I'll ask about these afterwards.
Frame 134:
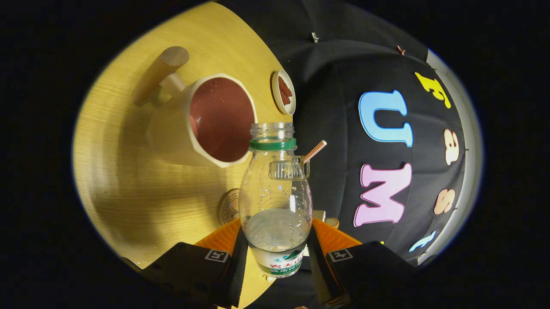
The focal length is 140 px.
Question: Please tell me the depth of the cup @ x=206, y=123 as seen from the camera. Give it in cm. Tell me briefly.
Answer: Close to 15.1cm.

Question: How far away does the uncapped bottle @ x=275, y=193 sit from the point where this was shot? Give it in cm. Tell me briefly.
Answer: It's roughly 8.9cm from the lens.

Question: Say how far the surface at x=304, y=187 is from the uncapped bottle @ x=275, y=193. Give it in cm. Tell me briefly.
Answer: My estimate is 2.1cm.

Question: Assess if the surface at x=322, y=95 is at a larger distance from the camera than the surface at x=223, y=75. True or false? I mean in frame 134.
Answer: true

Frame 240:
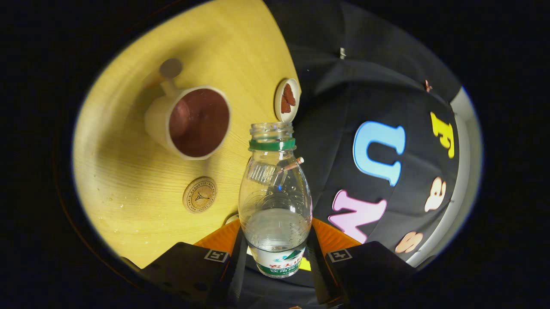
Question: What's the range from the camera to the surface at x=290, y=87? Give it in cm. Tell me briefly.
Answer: The depth is 53.1cm.

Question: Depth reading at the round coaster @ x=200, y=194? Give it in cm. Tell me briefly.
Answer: Estimated at 27.2cm.

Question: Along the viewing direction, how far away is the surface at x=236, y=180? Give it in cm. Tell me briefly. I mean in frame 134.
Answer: The depth is 27.8cm.

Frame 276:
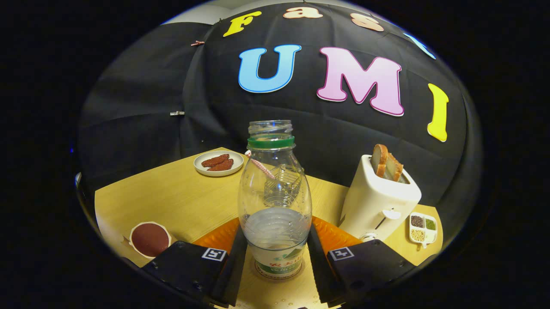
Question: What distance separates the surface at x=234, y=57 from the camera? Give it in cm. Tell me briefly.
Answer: I'd estimate 54.6cm.

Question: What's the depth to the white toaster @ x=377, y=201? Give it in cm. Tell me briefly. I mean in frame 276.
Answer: Looks like 16.0cm.

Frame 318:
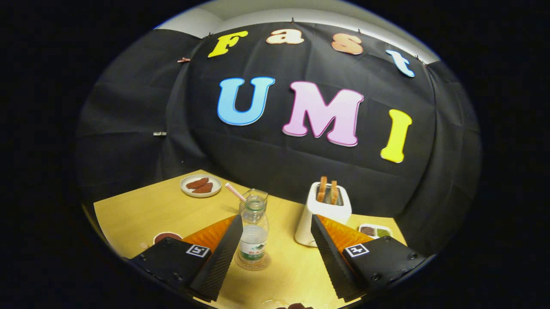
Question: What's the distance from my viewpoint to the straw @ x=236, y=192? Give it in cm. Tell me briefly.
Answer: 44.2cm, roughly.

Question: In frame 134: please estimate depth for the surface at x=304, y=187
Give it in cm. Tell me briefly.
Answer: The camera is 9.7cm from the surface at x=304, y=187.

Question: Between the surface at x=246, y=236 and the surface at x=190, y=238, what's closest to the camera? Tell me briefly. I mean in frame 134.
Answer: I'd say the surface at x=246, y=236.

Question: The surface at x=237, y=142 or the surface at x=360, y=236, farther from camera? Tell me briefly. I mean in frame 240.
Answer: The surface at x=360, y=236 lies farther out.

